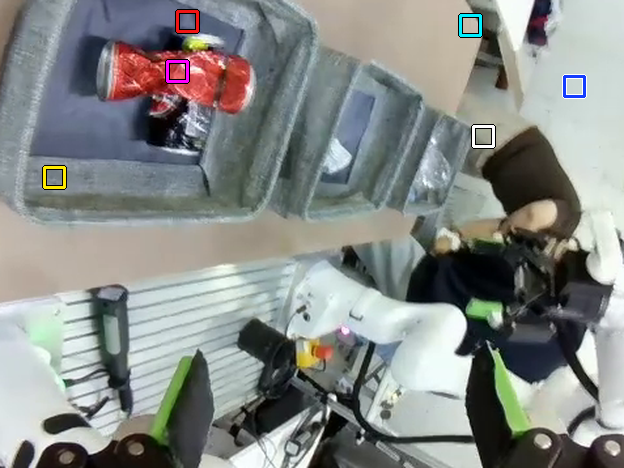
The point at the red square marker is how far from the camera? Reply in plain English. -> I'd say 16.0 in.
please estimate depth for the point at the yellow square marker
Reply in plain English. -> The point at the yellow square marker sits about 14.0 in away.
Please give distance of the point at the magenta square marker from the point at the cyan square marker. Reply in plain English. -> Around 35.9 in, point to point.
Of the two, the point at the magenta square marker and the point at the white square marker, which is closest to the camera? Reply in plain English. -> The point at the magenta square marker sits closer.
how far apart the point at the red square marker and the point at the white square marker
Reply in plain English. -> 135.6 in or so.
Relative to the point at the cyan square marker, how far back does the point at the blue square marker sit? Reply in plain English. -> My estimate is 84.2 in.
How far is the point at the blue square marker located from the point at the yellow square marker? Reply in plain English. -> roughly 148.0 in
